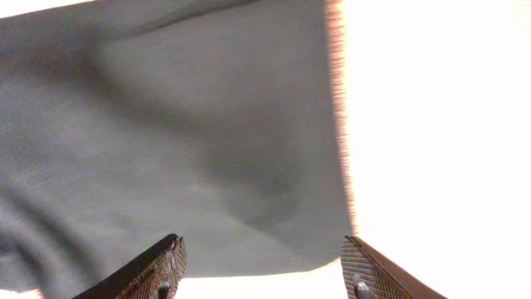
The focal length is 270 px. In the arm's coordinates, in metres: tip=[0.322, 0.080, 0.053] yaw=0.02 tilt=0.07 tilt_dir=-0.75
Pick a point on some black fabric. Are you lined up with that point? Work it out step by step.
Black fabric: pixel (168, 137)
Going straight down, the gripper lands at: (258, 157)
Error right in the picture: about -0.048 m
Error up in the picture: about 0.013 m
Picture right, in the arm's axes = (cos(yaw), sin(yaw)) = (cos(0.02), sin(0.02)) = (1.000, 0.020)
Picture up, in the arm's axes = (-sin(yaw), cos(yaw)) = (-0.020, 1.000)
Move = error right * picture right + error up * picture up = -0.048 * (1.000, 0.020) + 0.013 * (-0.020, 1.000) = (-0.048, 0.012) m
Goal = tip + move = (0.322, 0.080) + (-0.048, 0.012) = (0.274, 0.092) m
Distance to move = sqrt((-0.048)^2 + 0.012^2) = 0.049 m
Lined up (within 0.02 m)? 0.049 >= 0.02, so no
